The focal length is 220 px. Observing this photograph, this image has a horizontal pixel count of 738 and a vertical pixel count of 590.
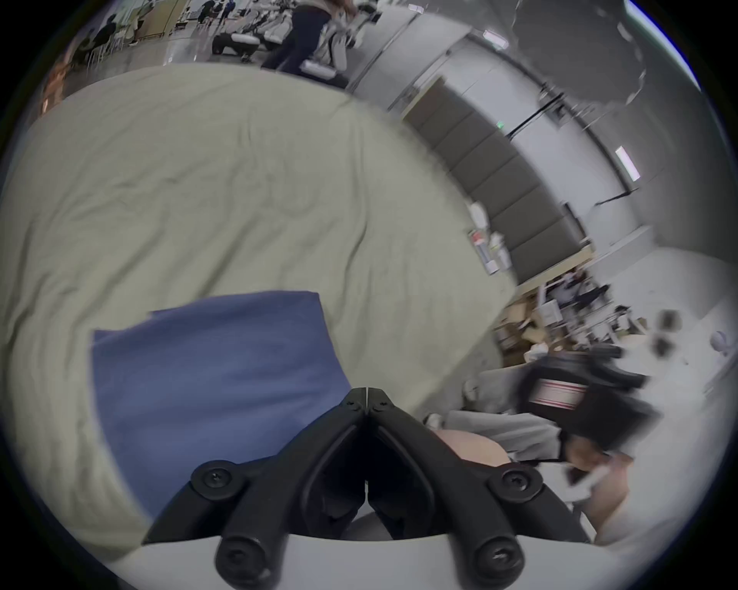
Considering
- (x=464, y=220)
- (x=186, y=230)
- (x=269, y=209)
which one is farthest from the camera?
(x=464, y=220)

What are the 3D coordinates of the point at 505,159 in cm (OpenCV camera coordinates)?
(59.5, -59.5, 71.0)

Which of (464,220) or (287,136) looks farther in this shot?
(464,220)

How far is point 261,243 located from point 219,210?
0.073 metres

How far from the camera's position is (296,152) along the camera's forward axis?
346mm

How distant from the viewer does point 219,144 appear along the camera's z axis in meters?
0.245

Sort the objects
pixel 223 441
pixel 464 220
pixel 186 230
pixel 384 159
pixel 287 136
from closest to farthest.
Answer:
pixel 223 441 → pixel 186 230 → pixel 287 136 → pixel 384 159 → pixel 464 220

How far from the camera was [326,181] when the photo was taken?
1.181ft

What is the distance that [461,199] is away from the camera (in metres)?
0.886

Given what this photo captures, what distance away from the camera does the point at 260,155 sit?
28.7cm

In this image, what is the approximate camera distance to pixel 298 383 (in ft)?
0.621

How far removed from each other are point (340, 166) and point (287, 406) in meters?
0.446

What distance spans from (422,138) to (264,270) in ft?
3.818

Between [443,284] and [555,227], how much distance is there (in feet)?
2.222

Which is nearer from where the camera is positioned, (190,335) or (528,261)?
(190,335)

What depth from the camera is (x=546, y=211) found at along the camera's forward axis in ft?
2.162

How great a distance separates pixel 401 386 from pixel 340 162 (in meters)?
0.451

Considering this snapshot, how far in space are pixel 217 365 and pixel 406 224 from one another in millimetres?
437

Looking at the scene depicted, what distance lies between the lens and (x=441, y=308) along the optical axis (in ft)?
1.340

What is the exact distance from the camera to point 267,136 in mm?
319

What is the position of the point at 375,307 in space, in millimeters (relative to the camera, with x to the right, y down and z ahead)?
(9, 16, 302)

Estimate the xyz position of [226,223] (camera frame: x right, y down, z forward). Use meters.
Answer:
(-0.168, -0.085, 0.214)
